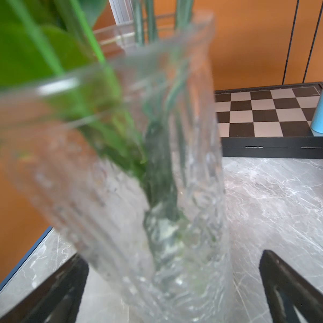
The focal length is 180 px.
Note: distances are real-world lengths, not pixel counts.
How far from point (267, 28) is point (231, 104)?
0.16 metres

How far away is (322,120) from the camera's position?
21.4 centimetres

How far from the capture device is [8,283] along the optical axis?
0.23 meters

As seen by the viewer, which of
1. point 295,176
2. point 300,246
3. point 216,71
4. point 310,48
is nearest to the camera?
point 300,246

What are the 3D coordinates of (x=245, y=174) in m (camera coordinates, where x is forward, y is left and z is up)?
(0.254, -0.122, -0.018)

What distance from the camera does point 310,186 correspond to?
0.705 ft

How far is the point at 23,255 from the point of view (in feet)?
0.87

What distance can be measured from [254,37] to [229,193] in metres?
0.31

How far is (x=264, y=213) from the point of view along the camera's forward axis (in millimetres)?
207

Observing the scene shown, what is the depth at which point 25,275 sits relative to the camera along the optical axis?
233mm

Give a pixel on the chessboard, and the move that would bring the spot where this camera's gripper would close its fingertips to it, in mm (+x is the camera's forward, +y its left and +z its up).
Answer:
(272, 111), offset (184, -173, 125)

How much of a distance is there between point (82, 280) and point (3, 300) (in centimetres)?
20.5

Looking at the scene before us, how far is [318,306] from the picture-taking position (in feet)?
0.20

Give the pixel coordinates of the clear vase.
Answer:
(145,167)

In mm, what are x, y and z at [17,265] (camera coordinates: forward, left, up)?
(247, 183, -124)

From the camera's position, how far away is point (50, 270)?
8.96 inches

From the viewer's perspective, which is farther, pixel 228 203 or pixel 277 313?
pixel 228 203

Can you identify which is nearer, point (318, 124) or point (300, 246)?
point (300, 246)

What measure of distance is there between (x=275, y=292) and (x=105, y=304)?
16.6cm
